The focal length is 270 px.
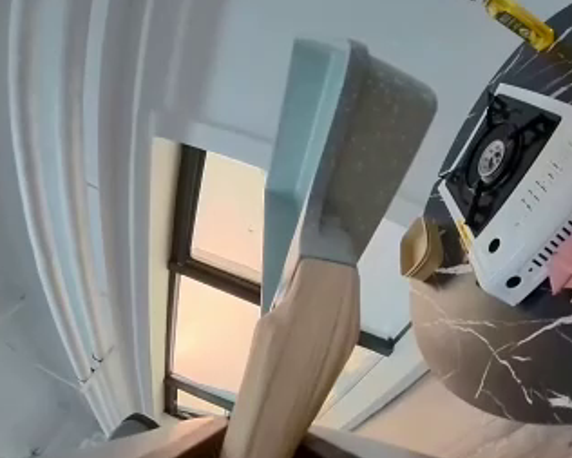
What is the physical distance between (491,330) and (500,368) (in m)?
0.067

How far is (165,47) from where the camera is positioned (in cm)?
105.9

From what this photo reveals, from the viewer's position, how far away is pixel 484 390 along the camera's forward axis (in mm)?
313

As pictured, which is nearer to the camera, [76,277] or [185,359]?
[76,277]

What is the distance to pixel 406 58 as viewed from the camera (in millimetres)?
939

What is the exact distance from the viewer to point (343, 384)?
2.183 metres

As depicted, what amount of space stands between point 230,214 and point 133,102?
32.69 inches

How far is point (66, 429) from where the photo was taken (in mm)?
2799

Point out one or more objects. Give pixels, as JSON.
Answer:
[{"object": "white stove", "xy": [534, 192]}]

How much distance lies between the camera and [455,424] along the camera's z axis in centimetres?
98.1

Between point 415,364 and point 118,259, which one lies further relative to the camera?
point 118,259

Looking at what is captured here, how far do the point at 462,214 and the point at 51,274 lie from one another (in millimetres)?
1519

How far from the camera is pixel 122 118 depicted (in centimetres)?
120.9

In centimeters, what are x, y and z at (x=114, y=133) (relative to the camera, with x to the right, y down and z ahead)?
(-83.8, -51.7, 122.4)

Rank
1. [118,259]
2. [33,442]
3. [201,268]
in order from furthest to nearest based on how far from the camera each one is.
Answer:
[33,442] > [201,268] > [118,259]

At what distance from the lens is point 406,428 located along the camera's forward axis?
4.249ft

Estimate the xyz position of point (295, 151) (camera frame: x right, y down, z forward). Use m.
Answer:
(0.009, -0.069, 0.243)

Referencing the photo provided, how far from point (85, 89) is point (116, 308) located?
4.836ft
